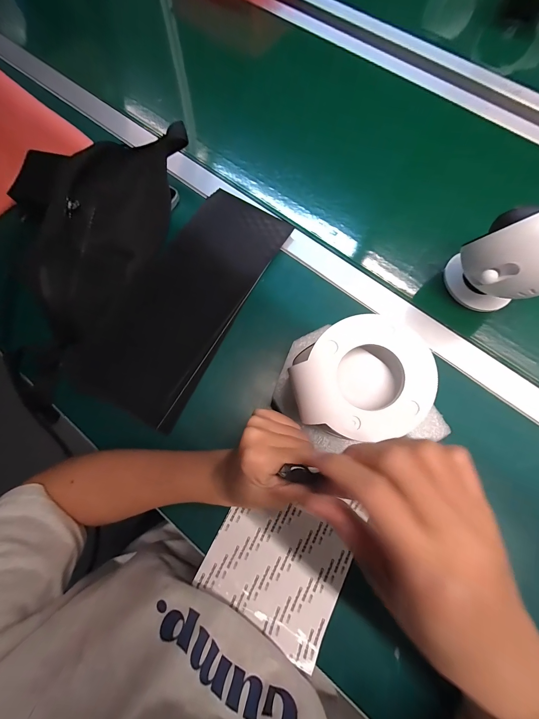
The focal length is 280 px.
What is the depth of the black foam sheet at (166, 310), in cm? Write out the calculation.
Edge pixels: (240, 199), (114, 405)
True size ≈ 31.6 cm
Apparent size = sqrt((240 - 114)^2 + (405 - 199)^2) = 241 px
Depth = focal length * true size / apparent size = 280 * 31.6 / 241 = 36.7 cm
